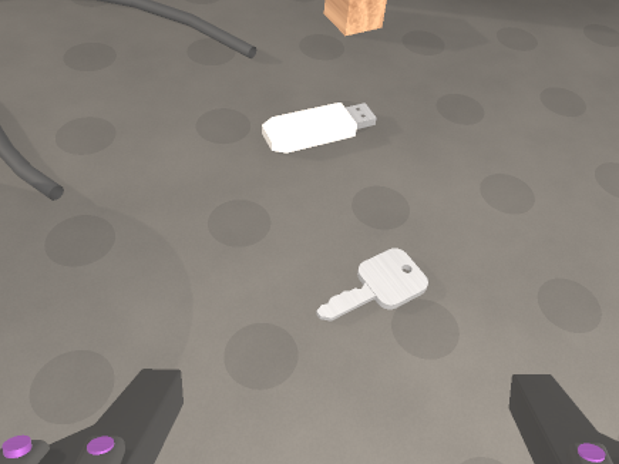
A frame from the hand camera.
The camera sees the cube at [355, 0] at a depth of 31.2 centimeters.
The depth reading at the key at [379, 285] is 21.5 centimeters.
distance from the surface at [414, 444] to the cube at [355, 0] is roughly 23.3 centimeters
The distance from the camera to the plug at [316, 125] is 26.5 centimeters.
